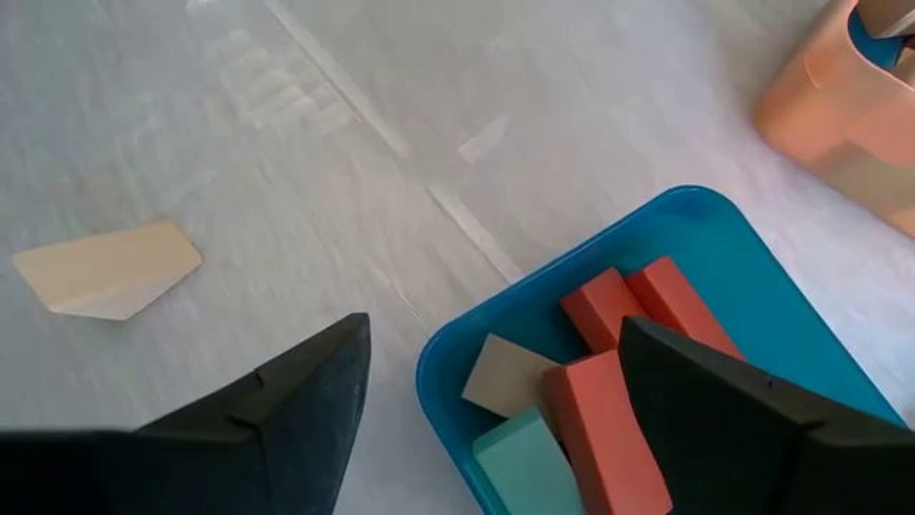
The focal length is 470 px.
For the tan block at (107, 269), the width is 0.038 m.
